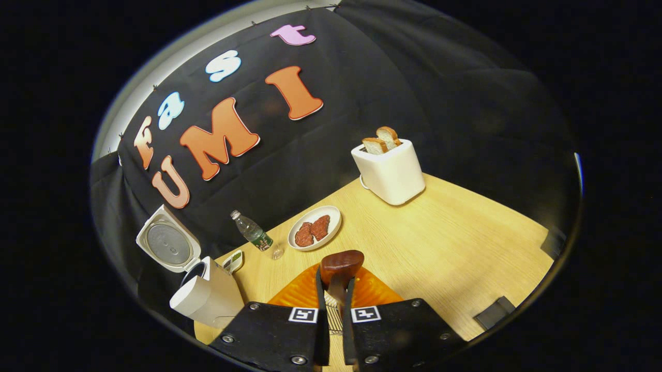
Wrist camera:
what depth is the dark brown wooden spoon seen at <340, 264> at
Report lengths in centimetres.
10.2 centimetres.
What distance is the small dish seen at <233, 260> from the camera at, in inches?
23.2 inches.
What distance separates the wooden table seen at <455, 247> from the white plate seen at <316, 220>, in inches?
16.9 inches.
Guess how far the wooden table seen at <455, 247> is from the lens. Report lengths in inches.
9.0 inches.
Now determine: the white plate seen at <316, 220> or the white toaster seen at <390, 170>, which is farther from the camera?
The white plate.
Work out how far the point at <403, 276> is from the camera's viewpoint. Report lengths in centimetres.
24.4 centimetres.
